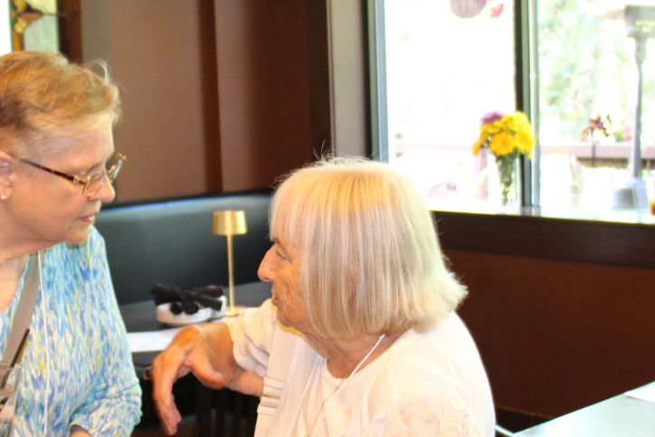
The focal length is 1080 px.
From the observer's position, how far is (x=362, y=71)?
6299mm

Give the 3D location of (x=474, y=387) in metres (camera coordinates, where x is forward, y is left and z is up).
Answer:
(1.54, -0.21, -0.24)

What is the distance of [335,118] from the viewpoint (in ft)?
20.2

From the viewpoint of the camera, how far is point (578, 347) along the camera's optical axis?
5021 mm

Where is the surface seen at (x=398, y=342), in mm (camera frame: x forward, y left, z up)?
(1589, -102, -182)

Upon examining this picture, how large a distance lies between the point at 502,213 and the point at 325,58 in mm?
1479

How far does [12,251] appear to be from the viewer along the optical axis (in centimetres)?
169

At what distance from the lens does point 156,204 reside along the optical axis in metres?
5.75

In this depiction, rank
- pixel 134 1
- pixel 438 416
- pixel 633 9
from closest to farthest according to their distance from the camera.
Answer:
pixel 438 416 → pixel 633 9 → pixel 134 1

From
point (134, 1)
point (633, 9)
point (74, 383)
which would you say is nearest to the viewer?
point (74, 383)

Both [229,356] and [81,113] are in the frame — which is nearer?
[81,113]

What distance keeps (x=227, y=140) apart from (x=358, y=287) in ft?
15.9

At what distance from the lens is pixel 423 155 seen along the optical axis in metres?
6.07

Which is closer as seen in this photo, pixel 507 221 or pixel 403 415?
pixel 403 415

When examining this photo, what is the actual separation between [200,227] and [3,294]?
4169 millimetres

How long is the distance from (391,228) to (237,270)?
457 cm

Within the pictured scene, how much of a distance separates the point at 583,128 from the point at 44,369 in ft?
13.2

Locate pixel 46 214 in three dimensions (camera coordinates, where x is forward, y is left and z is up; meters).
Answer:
(1.64, 0.44, 0.01)

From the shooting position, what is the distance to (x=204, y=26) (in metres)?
6.24

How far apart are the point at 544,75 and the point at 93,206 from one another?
4.07m

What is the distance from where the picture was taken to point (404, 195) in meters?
1.61

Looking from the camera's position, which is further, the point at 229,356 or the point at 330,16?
the point at 330,16

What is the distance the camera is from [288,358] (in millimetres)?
1849
